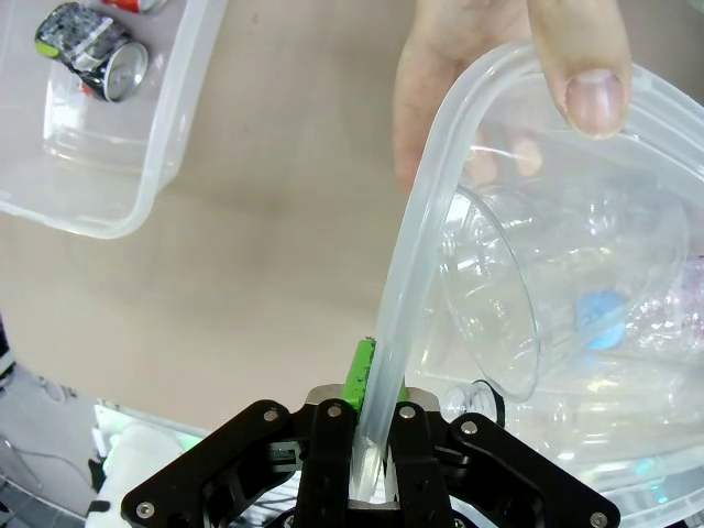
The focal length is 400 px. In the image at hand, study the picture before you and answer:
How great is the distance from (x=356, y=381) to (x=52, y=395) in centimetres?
216.7

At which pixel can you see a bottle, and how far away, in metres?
[603, 320], 0.258 metres

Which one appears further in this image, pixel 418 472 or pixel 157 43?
pixel 157 43

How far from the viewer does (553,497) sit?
0.239 feet

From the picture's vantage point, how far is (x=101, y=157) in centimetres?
30.3

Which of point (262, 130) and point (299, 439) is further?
point (262, 130)

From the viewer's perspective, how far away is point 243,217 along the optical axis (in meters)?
0.33

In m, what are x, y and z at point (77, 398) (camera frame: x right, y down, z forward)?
(-1.333, 0.626, 1.542)

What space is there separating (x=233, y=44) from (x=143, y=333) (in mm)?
292

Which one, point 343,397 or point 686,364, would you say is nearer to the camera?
point 343,397

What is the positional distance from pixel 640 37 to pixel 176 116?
420mm

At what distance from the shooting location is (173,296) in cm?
35.5

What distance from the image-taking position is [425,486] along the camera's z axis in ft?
0.26

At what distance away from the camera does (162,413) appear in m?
0.42

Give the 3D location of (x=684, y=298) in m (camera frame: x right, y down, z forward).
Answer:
(0.278, 0.024, 0.251)

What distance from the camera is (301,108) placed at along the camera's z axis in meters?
0.29

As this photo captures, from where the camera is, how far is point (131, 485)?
1.653ft

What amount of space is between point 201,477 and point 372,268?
0.891 ft
